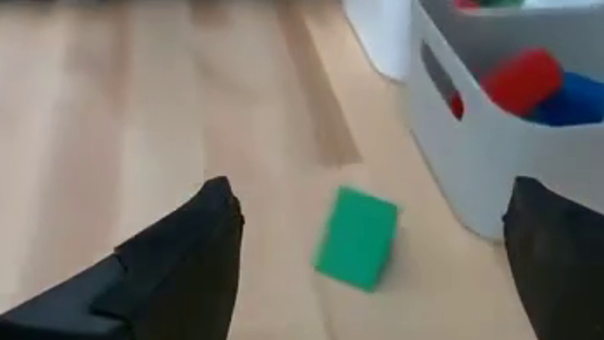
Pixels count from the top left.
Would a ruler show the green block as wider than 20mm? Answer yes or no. yes
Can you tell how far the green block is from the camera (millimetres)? 256
